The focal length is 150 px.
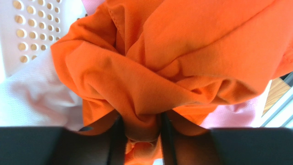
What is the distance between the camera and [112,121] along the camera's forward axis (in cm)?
8.5

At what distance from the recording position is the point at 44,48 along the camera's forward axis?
0.158 metres

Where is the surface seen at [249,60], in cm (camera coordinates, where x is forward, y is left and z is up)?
(8.2, -5.8, 1.2)

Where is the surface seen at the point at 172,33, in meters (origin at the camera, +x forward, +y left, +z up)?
(0.085, -0.016, 0.028)

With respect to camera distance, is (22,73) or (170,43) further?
(22,73)

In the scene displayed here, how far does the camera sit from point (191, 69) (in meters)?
0.088

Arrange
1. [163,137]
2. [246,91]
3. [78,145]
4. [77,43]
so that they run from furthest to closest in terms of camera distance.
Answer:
[77,43], [246,91], [163,137], [78,145]

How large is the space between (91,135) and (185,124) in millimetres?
55

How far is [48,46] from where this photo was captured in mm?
163

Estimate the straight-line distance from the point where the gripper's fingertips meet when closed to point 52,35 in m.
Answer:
0.128

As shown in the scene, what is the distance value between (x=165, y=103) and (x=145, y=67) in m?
0.027

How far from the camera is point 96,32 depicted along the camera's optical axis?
136 mm

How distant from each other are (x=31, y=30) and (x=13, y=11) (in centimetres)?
2.0

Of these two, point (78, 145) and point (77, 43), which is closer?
point (78, 145)

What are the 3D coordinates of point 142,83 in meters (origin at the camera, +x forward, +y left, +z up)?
(0.092, 0.001, -0.001)

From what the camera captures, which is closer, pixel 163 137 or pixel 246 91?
pixel 163 137

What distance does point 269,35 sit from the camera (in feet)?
0.261

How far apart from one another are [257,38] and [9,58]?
0.596ft

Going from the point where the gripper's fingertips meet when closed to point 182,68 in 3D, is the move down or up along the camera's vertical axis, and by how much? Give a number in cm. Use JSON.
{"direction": "up", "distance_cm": 2.5}

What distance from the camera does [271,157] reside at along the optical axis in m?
0.029

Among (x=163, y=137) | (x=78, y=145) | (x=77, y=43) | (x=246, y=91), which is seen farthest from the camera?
(x=77, y=43)

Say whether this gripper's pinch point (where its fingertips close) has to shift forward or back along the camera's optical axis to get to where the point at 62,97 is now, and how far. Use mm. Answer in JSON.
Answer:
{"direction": "forward", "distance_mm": 19}

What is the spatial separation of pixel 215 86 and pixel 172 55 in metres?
0.035

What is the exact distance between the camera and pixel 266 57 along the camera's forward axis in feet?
0.273

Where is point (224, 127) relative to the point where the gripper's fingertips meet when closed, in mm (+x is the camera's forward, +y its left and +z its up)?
(11, -88, -32)

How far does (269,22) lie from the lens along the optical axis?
0.078 metres
